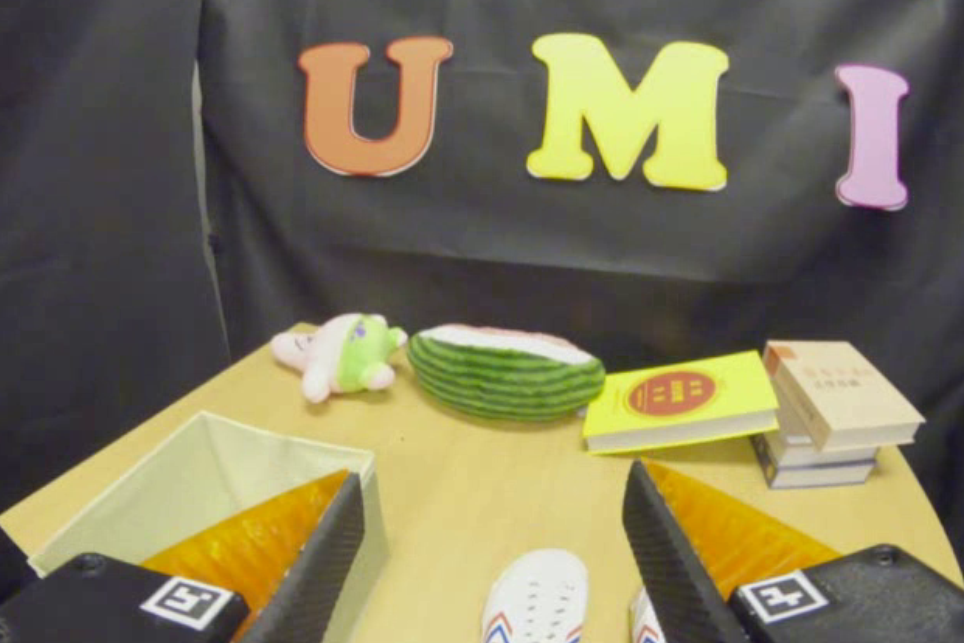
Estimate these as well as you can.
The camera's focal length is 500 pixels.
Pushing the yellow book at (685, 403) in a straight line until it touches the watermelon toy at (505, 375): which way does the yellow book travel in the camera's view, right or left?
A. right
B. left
B
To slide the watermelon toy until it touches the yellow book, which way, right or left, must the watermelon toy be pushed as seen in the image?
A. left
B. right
B
